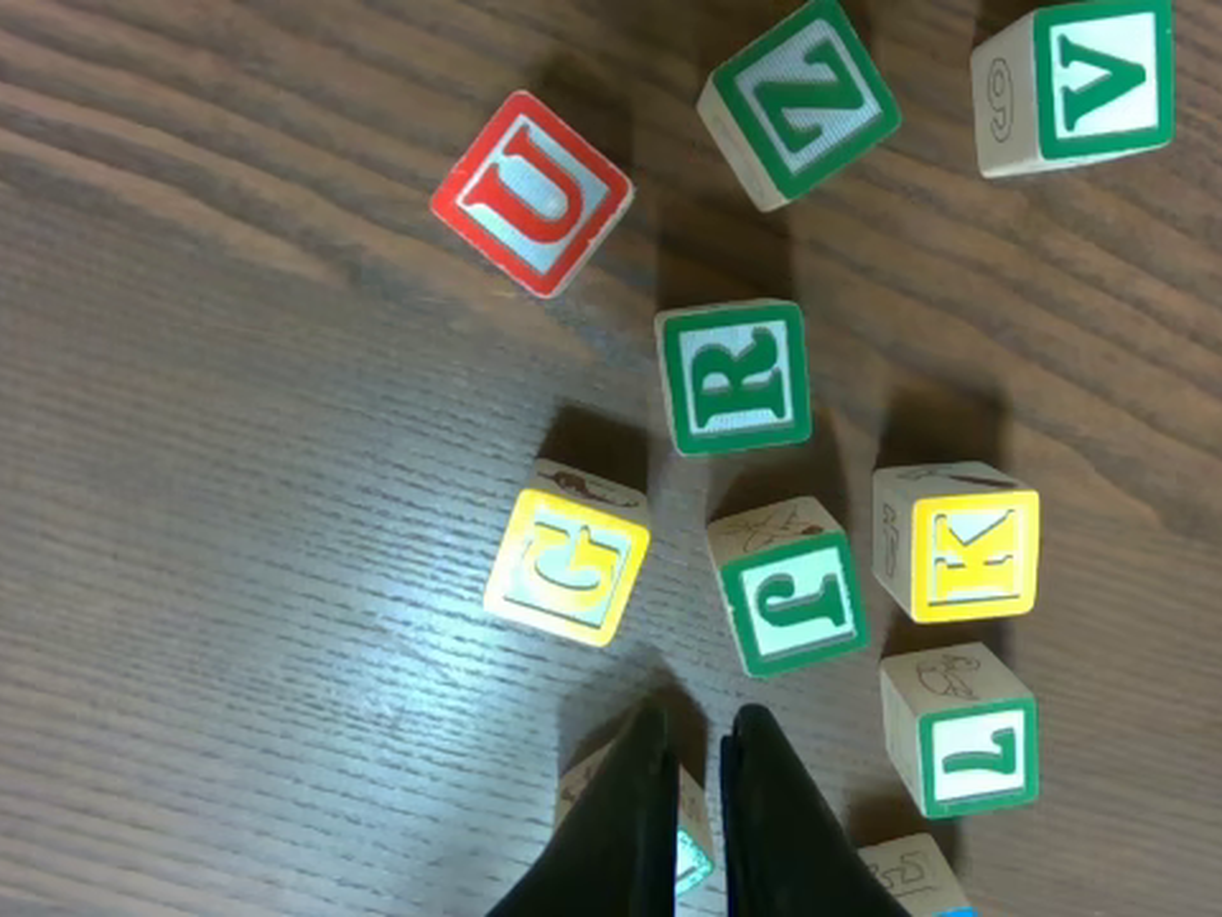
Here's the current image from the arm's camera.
1. The yellow block at (978, 526) — how wide is it in reality?
3.0cm
2. For this image, determine the depth of the cube at (961, 709).
19.8cm
3. Camera-to-yellow block at (978, 526) range?
18.8cm
